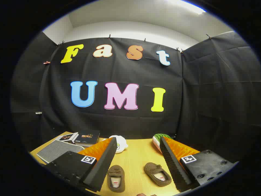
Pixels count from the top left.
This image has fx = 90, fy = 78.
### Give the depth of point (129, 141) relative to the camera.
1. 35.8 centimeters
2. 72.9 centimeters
2

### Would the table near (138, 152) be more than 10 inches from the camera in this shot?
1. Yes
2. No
1

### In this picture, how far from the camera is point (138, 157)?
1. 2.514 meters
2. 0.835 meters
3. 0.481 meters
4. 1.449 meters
3

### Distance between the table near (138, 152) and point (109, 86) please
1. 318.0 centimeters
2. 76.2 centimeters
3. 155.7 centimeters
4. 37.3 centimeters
2

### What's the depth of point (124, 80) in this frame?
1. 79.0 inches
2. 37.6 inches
2

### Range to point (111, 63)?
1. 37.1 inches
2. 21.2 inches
1

